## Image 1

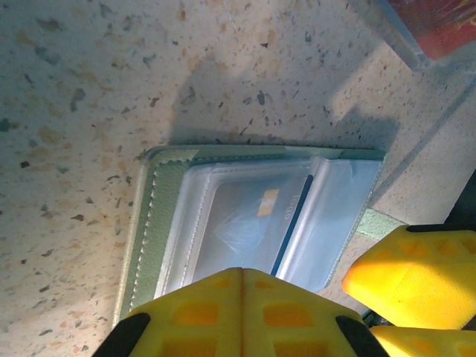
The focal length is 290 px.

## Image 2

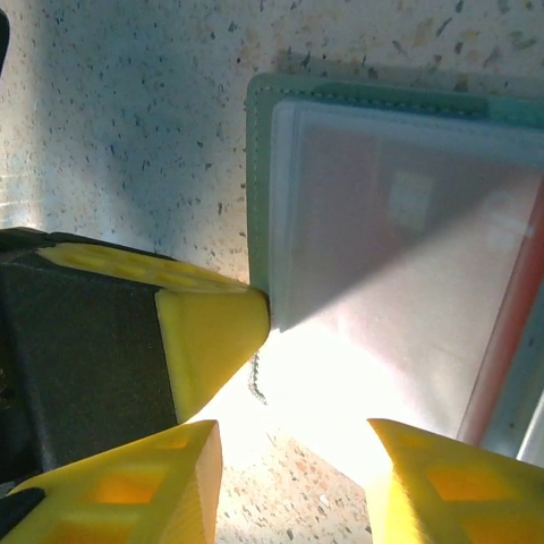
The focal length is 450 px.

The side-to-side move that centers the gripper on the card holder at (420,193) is 2.4 cm right.
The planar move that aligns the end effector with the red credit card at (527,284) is 4.1 cm right and 3.7 cm up.
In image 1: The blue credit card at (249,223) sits 2.2 cm from the gripper's fingertips.
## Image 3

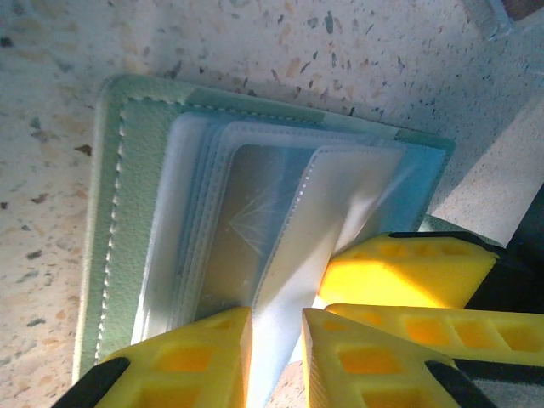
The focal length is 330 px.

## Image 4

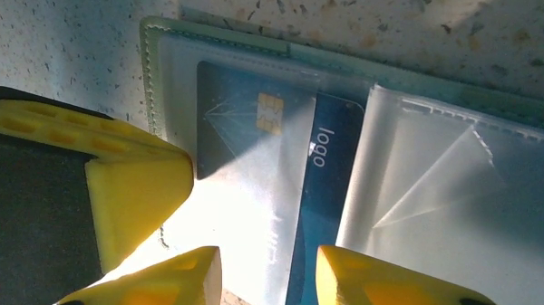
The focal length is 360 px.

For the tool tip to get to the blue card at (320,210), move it 1.5 cm right, 0.6 cm up and 1.5 cm forward.
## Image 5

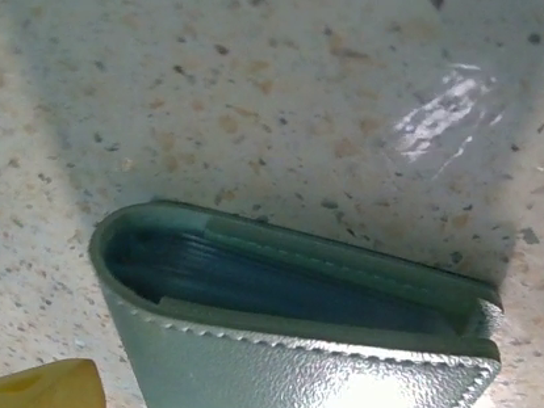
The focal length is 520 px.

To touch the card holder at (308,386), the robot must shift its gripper 0.6 cm left, 0.2 cm down and 0.1 cm forward.
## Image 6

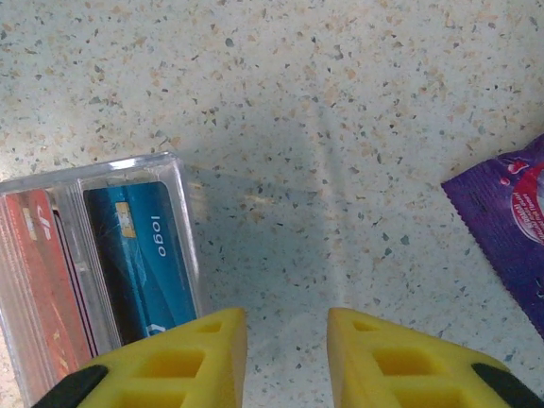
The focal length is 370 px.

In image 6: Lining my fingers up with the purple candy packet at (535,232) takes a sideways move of 10.1 cm right.
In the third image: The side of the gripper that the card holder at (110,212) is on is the left.
